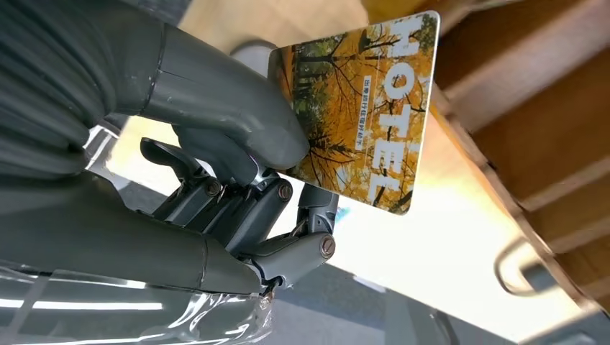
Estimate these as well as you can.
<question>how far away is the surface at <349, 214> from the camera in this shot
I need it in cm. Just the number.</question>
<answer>25.0</answer>
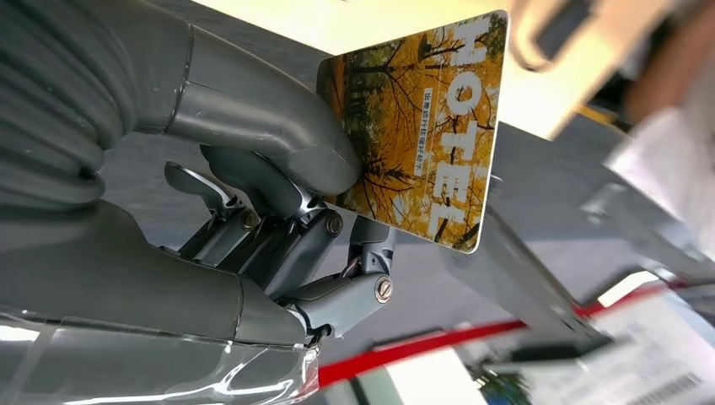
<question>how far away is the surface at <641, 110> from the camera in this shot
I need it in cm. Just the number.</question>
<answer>69.0</answer>
